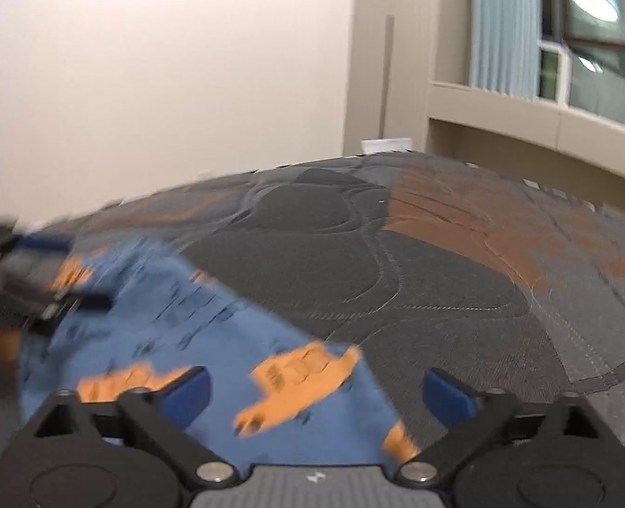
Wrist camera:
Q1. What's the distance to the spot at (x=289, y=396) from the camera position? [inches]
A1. 7.1 inches

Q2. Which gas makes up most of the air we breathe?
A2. Nitrogen

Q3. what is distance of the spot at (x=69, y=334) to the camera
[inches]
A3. 8.3 inches

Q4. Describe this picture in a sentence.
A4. A robot gripper is over a dark quilted surface with brown patches, where a piece of blue fabric with orange animal-like prints is lying, in a room with pale walls and a window.

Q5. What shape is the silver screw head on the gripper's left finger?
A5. It is round.

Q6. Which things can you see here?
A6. I can see a blue printed cloth, a quilted bed-like surface, a black gripper, another dark gripper-like object at the left edge, a pale wall, a window and a light blue curtain.

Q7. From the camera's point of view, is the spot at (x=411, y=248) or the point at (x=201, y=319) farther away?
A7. The spot at (x=411, y=248)

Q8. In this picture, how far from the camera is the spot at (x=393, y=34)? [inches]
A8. 64.4 inches

